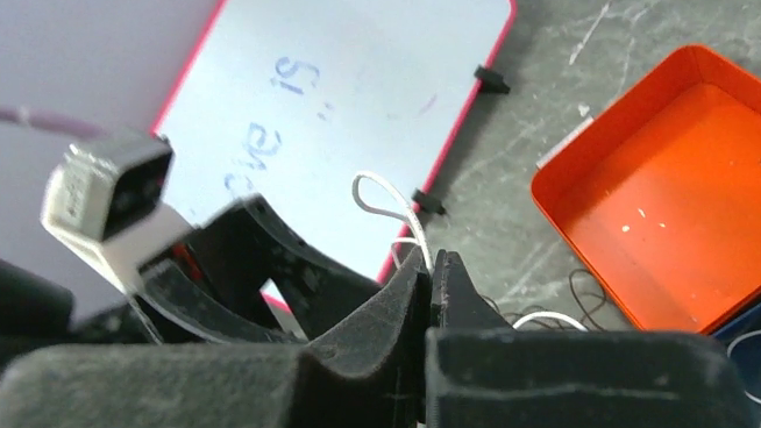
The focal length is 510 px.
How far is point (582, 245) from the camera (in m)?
0.445
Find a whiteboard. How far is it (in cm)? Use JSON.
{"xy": [326, 90], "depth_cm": 54.9}
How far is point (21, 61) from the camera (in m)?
0.467
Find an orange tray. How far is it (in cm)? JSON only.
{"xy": [710, 188], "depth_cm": 40.5}
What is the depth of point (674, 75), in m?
0.430
